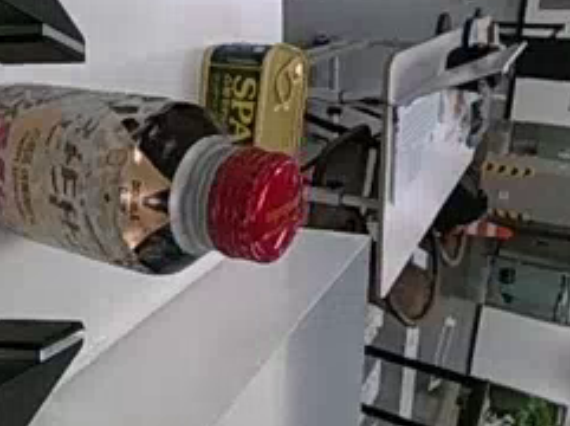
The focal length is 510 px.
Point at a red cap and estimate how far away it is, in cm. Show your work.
Location: (256, 190)
Opposite edges: (244, 259), (267, 153)
Size in the image = sqrt((267 - 244)^2 + (259 - 153)^2) = 108 px
Real size ≈ 3.5 cm
Distance = focal length * real size / size in the image = 510 * 3.5 / 108 = 16.5 cm
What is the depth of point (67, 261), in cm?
25.9
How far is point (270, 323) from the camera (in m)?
0.314
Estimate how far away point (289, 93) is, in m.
0.347
